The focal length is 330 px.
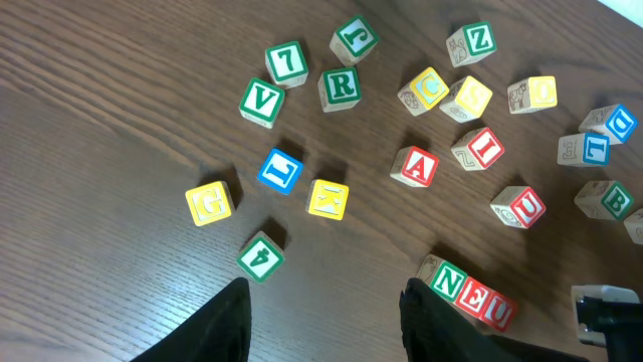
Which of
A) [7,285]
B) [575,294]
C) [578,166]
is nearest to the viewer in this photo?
[575,294]

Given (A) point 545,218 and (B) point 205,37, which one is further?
(A) point 545,218

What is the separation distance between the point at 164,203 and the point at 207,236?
4.8 cm

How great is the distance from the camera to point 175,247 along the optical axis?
288 millimetres

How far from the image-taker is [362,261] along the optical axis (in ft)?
1.033

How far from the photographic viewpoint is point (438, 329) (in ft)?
0.217

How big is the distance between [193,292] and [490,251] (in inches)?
11.59

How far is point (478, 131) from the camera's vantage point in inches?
12.18

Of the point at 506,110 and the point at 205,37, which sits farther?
the point at 506,110

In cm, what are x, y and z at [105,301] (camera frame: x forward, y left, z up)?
(27.9, 18.8, -10.3)

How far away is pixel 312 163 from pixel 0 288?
0.916 feet

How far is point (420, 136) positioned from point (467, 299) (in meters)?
0.160

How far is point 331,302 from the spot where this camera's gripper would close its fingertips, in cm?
22.9

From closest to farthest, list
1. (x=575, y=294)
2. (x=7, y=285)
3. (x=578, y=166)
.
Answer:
1. (x=575, y=294)
2. (x=7, y=285)
3. (x=578, y=166)

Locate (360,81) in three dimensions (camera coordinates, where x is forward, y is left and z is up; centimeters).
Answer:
(31.7, -3.5, 9.7)

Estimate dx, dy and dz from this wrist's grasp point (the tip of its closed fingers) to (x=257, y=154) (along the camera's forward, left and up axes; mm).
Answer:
(205, 60, 59)

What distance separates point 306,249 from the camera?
306 mm

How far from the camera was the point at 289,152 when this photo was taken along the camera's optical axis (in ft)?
1.000

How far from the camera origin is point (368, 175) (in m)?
0.317

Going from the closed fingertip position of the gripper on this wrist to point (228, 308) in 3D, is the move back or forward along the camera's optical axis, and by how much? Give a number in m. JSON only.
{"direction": "back", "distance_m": 0.021}

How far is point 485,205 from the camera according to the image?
336 mm

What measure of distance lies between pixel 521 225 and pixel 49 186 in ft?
1.399

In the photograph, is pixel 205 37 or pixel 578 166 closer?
pixel 205 37

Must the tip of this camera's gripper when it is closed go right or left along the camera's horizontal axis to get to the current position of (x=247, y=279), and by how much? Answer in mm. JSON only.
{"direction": "left", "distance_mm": 69}

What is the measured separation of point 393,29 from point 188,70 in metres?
0.200

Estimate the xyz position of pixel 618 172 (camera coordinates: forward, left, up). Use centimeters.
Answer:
(36.2, -33.1, 1.0)

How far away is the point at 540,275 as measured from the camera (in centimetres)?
34.5
